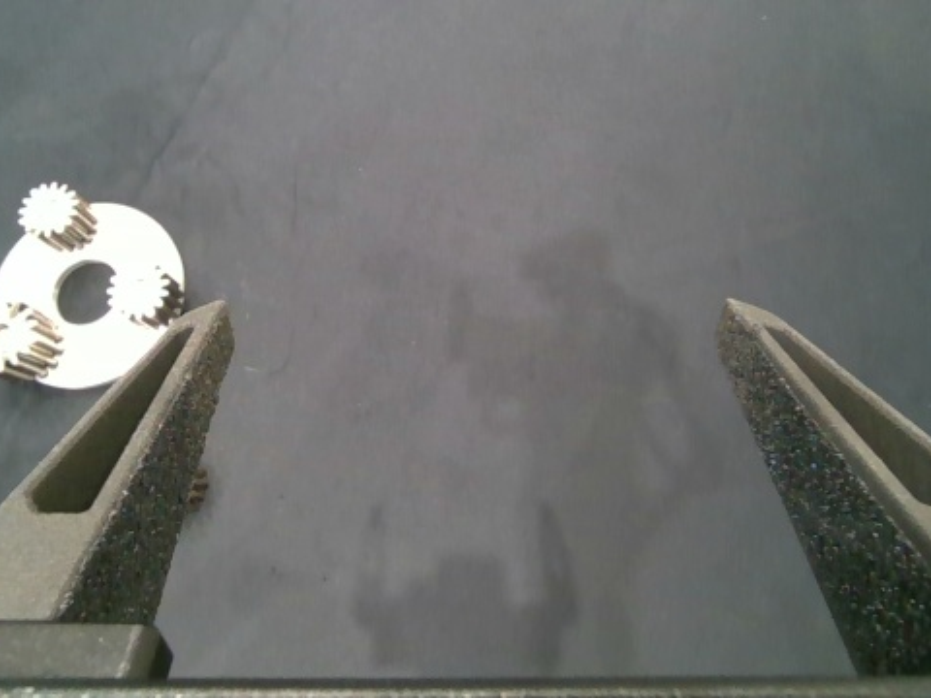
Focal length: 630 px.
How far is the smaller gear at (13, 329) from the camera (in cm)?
42.0
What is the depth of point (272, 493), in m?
0.409
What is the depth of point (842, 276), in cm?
42.5
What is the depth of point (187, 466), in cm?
10.4
